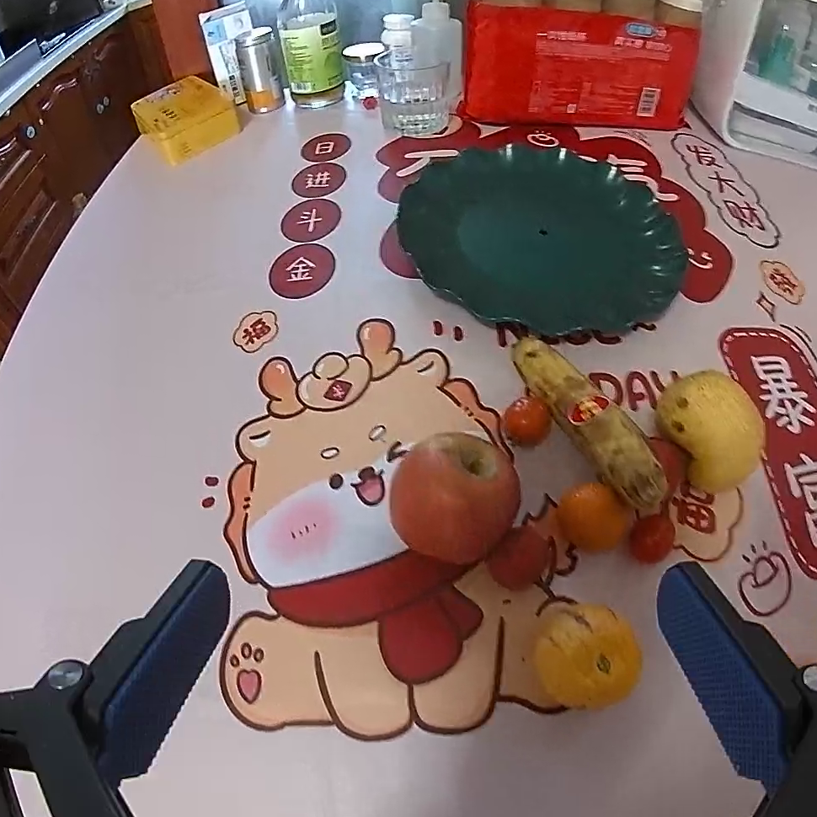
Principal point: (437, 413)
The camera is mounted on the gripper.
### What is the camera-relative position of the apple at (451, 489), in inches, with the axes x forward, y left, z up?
(9.7, -0.3, -1.3)

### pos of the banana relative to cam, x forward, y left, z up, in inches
(11.2, -3.4, 0.1)

